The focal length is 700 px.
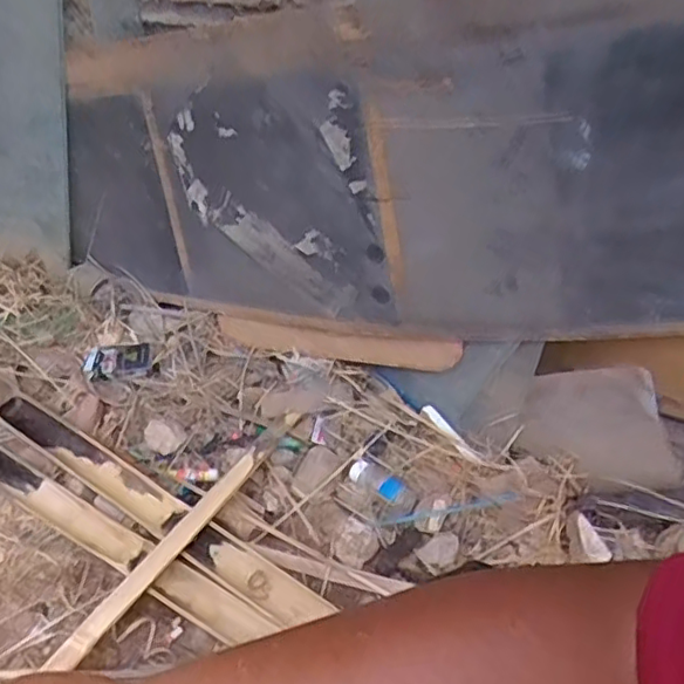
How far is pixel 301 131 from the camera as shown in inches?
35.85

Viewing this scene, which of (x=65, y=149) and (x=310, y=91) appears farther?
(x=65, y=149)

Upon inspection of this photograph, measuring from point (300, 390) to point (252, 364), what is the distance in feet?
0.323

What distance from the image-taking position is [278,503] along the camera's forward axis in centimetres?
98.5

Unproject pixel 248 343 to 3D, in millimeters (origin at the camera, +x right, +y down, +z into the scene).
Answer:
(-158, 3, 1190)

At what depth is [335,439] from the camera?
1.017 m

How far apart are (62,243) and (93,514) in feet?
2.092

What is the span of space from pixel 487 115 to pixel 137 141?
2.079ft

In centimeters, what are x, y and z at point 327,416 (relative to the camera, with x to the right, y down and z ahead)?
(-2.2, 10.9, 103.0)

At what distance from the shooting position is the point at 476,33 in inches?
28.61

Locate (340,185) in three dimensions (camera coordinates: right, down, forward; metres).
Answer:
(-0.002, -0.205, 0.917)

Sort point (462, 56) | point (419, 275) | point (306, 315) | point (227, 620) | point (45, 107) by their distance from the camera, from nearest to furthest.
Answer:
point (462, 56) → point (227, 620) → point (419, 275) → point (306, 315) → point (45, 107)

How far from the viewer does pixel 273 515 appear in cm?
97.8

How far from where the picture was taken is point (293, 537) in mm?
937

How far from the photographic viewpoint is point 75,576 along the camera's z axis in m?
0.931

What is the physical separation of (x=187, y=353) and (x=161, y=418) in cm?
13.9

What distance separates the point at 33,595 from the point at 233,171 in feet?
2.116

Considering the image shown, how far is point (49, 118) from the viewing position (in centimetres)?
127.8

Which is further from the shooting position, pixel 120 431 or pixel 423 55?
pixel 120 431

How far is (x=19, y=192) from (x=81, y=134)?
9.23 inches

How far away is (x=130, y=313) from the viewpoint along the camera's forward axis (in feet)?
4.146

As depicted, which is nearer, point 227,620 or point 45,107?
point 227,620

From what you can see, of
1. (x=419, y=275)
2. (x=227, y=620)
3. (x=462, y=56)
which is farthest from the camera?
(x=419, y=275)
